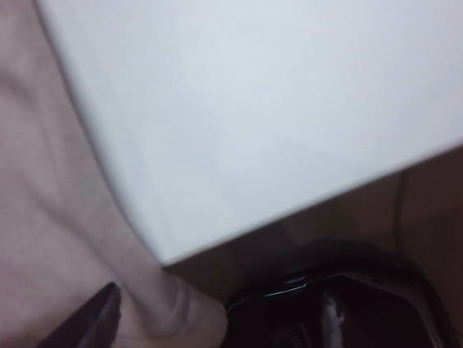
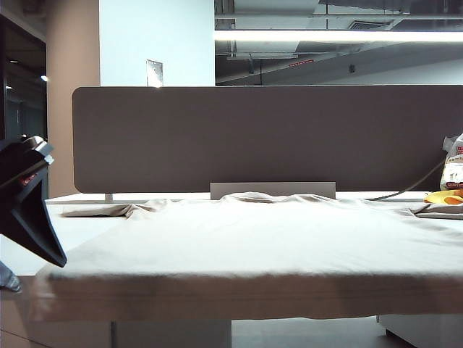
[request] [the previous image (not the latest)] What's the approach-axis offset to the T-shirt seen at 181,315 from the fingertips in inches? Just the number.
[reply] 0.4
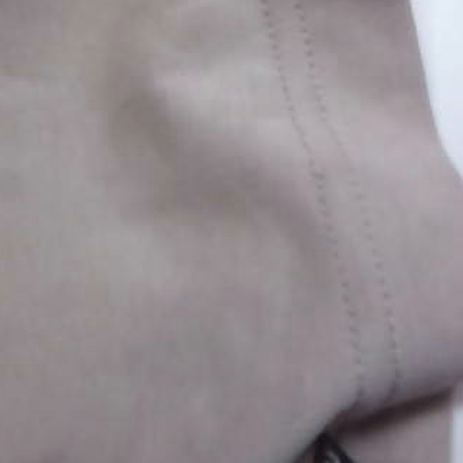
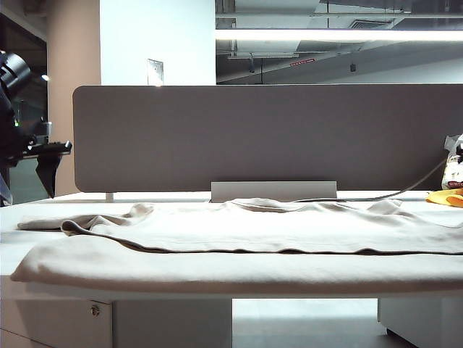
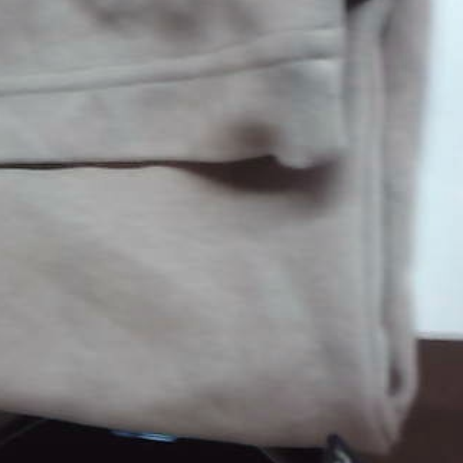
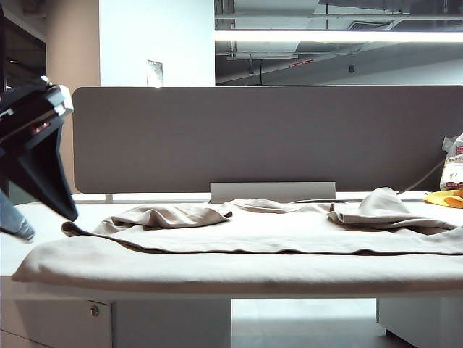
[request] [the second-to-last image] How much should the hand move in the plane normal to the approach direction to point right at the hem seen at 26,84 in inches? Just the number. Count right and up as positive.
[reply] -1.2, +0.4
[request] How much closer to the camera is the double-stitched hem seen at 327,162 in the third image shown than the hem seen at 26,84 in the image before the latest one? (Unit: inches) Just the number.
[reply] 2.5
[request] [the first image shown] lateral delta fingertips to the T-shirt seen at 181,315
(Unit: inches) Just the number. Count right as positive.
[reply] -0.6
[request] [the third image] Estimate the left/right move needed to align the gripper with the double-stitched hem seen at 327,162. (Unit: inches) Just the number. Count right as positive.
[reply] +1.5
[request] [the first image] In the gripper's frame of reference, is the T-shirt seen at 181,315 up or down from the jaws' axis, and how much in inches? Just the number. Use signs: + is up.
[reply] -0.9
